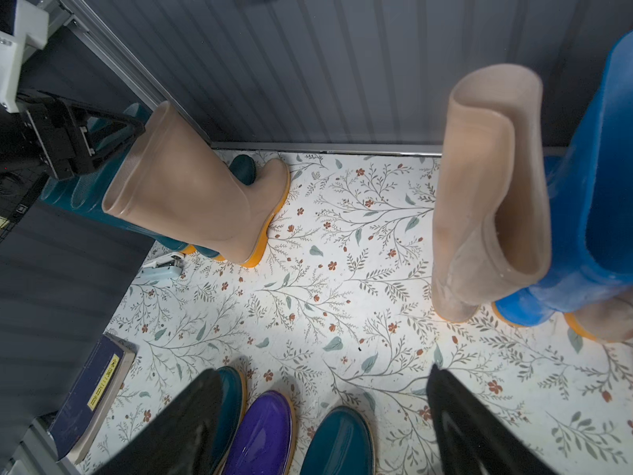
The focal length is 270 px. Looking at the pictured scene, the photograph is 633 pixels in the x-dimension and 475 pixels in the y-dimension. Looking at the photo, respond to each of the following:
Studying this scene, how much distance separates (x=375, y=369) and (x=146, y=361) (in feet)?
1.520

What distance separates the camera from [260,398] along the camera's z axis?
395 mm

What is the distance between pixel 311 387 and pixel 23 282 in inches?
24.01

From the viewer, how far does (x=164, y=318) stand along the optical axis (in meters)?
0.584

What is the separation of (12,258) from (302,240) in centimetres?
55.8

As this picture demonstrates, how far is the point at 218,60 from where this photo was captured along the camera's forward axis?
55.0 centimetres

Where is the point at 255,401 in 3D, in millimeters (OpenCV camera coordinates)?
(-88, 222, 397)

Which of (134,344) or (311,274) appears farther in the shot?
(134,344)

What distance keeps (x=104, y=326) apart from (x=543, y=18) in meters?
1.004

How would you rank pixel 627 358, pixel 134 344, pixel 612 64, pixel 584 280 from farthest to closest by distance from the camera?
1. pixel 134 344
2. pixel 627 358
3. pixel 612 64
4. pixel 584 280

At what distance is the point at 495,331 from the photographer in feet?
1.147

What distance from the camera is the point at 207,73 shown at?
592mm

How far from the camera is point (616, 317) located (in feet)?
0.781

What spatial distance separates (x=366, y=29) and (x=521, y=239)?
1.242ft

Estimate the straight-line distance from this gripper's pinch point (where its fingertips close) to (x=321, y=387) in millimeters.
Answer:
350

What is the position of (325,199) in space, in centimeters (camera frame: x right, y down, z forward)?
(1.9, -7.4, 55.3)

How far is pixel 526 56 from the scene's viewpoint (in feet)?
1.110

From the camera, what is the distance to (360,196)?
20.59 inches

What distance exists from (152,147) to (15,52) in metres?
0.136

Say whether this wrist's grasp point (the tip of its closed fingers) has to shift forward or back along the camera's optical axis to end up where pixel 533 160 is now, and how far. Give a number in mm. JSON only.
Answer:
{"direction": "forward", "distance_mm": 61}

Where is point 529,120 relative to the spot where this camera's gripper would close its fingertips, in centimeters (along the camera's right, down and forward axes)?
(13.7, -12.2, 7.4)

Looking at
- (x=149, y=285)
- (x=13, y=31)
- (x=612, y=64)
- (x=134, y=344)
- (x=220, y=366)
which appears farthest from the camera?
(x=149, y=285)

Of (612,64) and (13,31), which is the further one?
(13,31)

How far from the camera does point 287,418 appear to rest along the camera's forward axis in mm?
376

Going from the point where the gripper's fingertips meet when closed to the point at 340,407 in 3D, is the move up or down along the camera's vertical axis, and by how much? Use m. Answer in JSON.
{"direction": "down", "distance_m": 0.161}

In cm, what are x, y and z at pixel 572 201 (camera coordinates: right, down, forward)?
(15.5, -2.0, 15.4)

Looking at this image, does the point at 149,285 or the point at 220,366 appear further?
the point at 149,285
